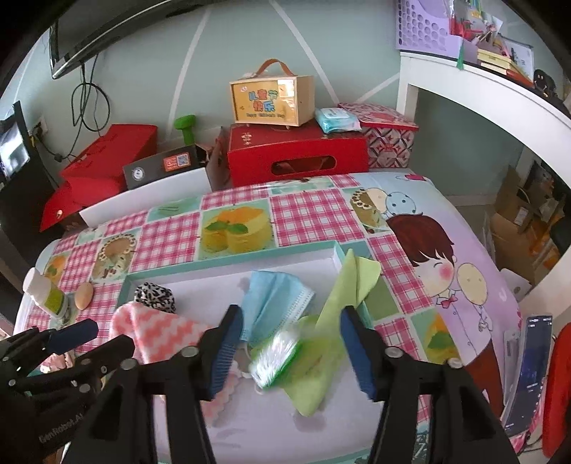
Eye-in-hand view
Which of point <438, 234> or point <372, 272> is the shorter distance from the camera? Point <372, 272>.
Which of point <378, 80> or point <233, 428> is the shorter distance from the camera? Point <233, 428>.
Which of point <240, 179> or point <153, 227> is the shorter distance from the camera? Point <153, 227>.
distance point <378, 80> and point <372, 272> 0.713 metres.
